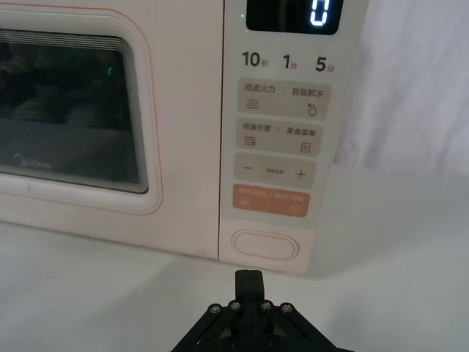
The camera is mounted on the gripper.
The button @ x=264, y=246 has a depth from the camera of 9.8 inches.
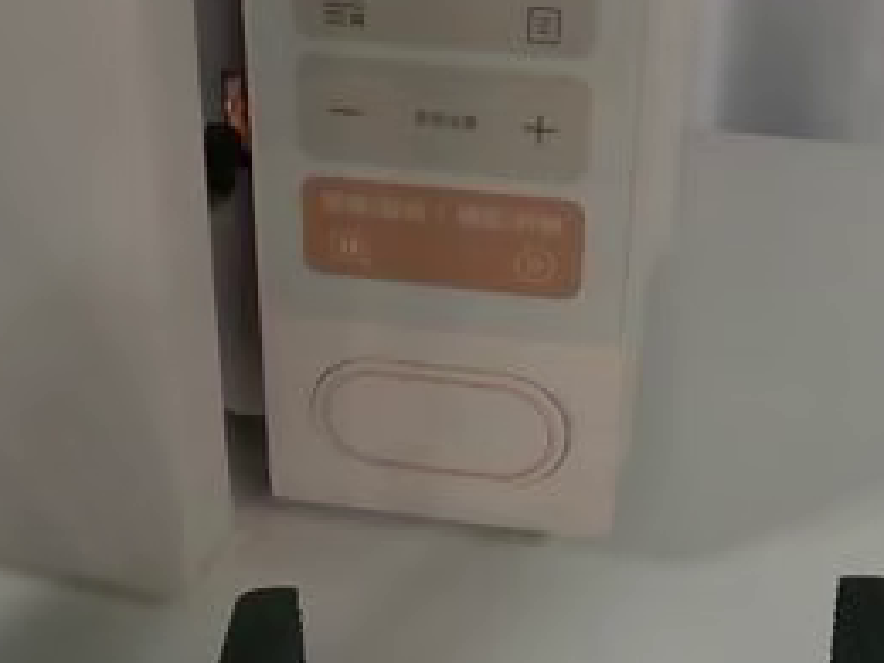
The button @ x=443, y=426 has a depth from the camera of 11.7 inches.
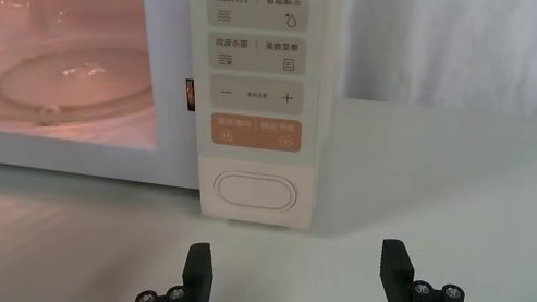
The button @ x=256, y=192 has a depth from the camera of 11.7 inches.
